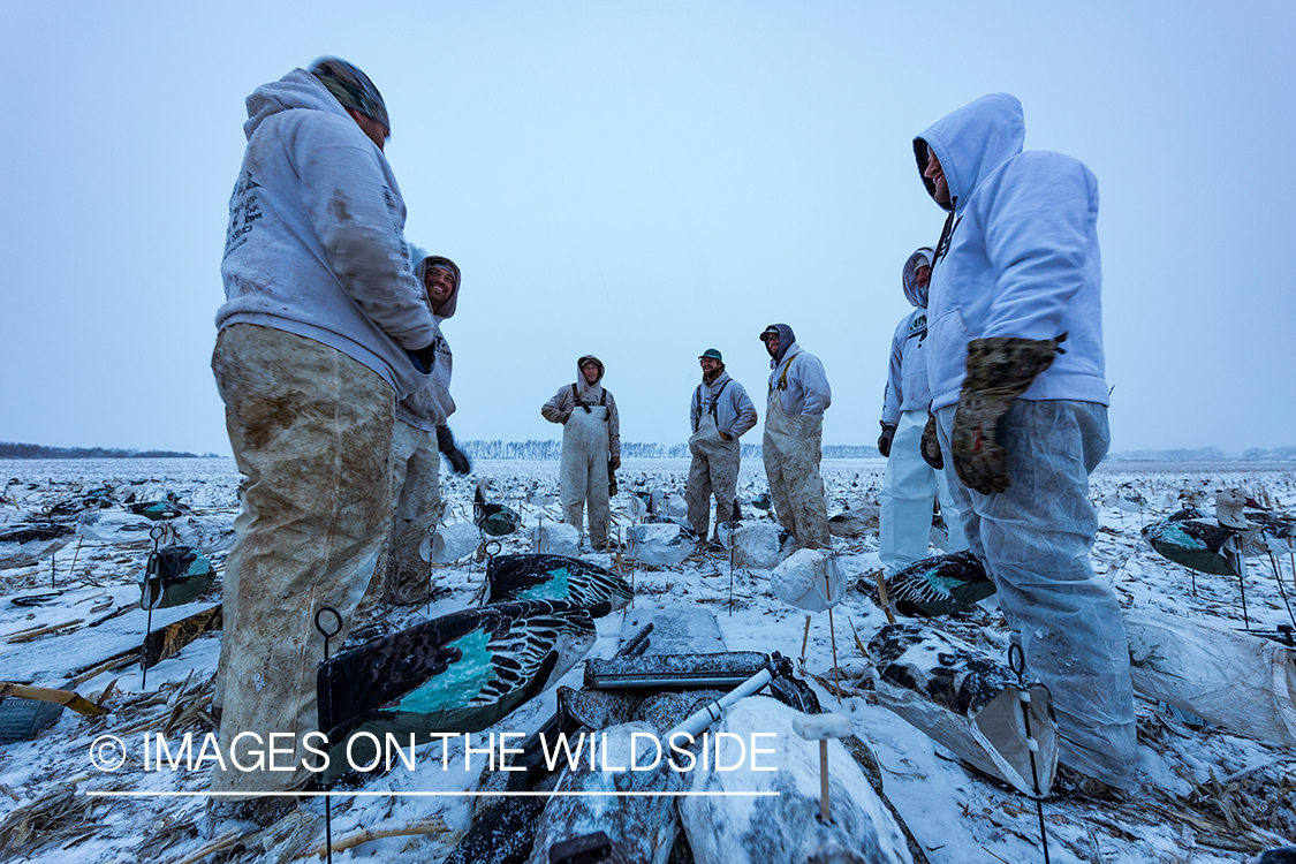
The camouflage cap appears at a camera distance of 1349 millimeters.
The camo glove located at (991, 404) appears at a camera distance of 1082 millimeters.
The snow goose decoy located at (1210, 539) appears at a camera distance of 1933 millimeters.
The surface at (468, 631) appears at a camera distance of 926 millimeters.
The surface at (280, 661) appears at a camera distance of 967 millimeters.
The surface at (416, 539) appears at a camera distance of 2276 millimeters.
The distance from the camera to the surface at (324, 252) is 1097 millimeters.
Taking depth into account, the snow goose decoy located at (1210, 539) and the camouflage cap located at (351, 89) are 3129 millimeters apart.
